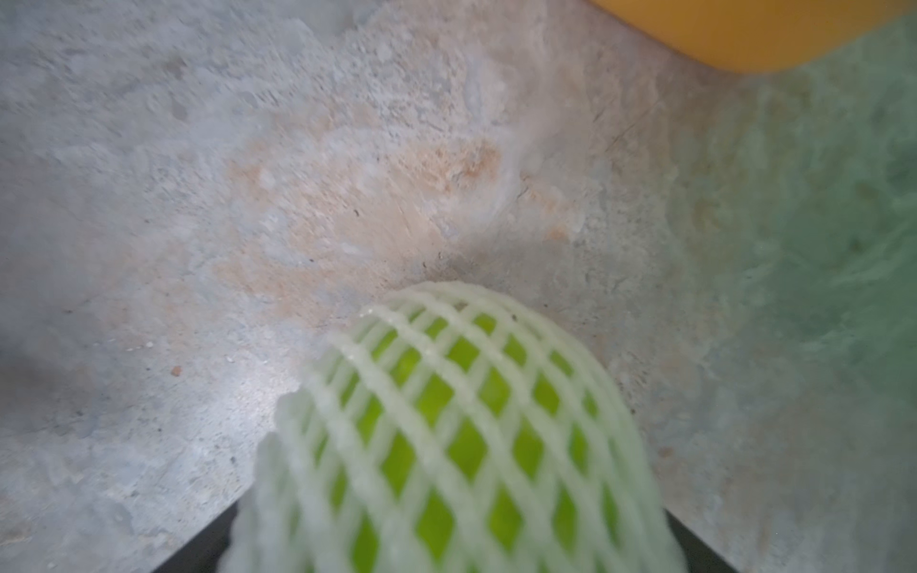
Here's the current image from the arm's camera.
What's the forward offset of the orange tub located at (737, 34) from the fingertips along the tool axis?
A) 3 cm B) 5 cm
B) 5 cm
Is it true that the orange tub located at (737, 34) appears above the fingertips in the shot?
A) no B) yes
B) yes
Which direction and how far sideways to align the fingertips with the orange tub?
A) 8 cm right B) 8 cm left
A) 8 cm right
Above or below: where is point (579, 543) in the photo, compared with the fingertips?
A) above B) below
B) below
